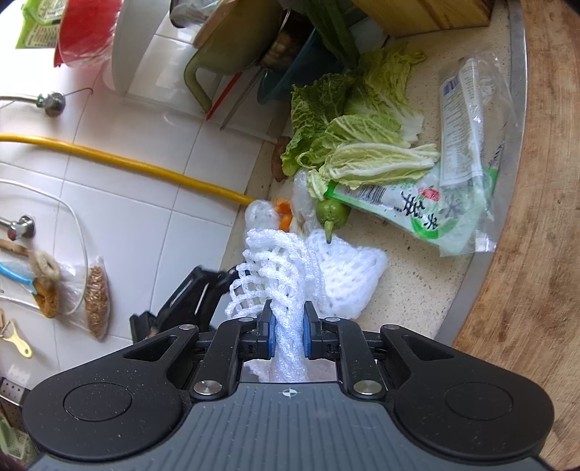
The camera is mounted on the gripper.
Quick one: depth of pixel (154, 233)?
It's roughly 0.492m from the lens.
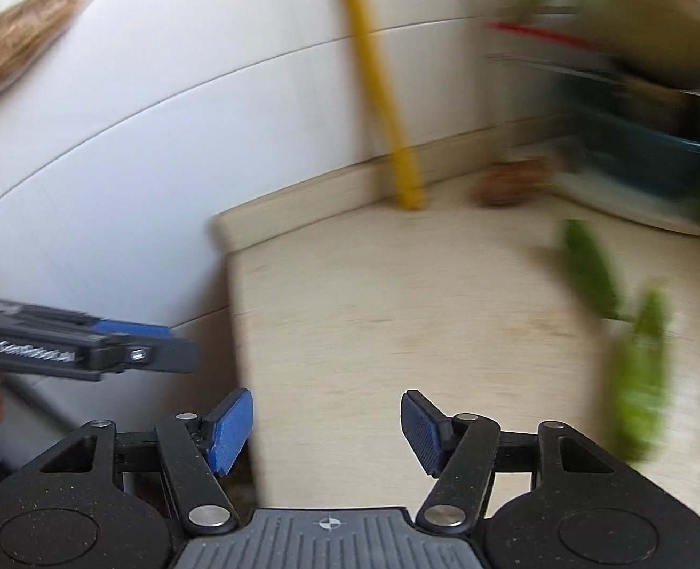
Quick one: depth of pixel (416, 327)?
It's roughly 0.275m from the lens.
